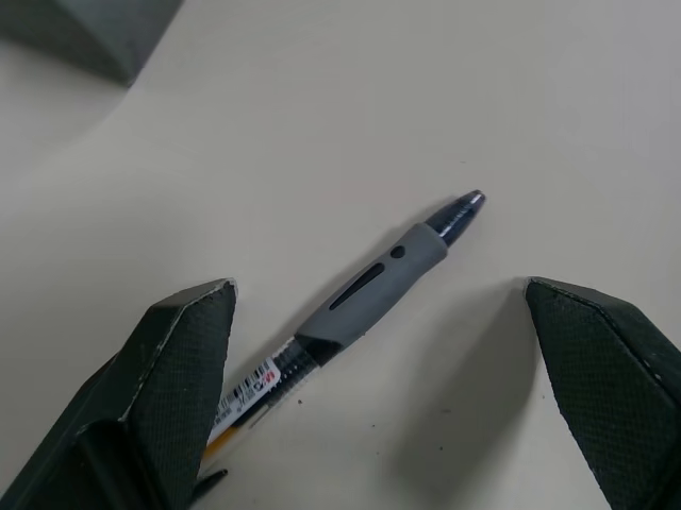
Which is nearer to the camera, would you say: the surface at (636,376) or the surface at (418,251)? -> the surface at (636,376)
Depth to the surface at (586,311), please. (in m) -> 0.076 m
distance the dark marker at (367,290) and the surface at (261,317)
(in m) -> 0.027 m
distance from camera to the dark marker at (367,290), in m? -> 0.094 m
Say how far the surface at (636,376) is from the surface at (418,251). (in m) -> 0.047 m
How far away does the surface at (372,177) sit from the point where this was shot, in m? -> 0.109 m
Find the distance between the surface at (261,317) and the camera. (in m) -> 0.101 m
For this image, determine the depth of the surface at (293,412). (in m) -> 0.096 m
